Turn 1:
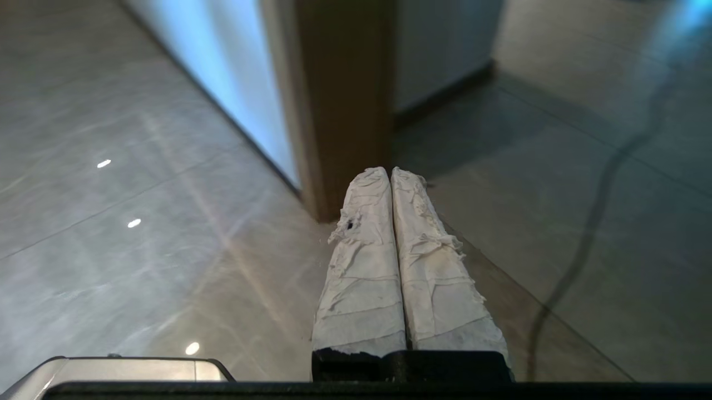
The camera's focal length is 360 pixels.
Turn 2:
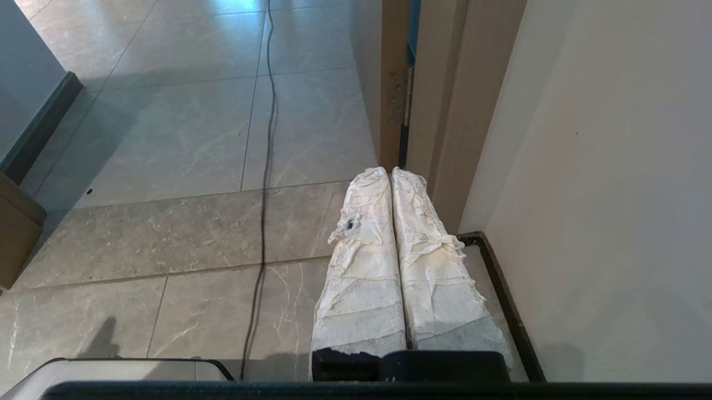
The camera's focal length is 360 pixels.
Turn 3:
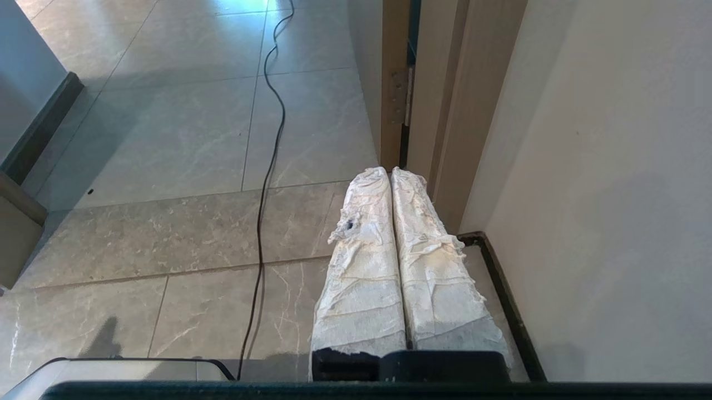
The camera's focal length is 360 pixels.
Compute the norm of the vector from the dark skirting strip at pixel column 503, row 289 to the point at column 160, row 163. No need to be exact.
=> Around 1.04 meters
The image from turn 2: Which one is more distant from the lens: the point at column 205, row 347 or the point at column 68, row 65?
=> The point at column 68, row 65
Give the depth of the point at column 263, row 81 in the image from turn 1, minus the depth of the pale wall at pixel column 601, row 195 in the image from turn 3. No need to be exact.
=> 0.26 meters
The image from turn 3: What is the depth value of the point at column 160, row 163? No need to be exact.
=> Around 1.11 meters
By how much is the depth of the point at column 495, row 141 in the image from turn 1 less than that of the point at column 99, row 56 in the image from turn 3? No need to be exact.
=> 0.41 meters
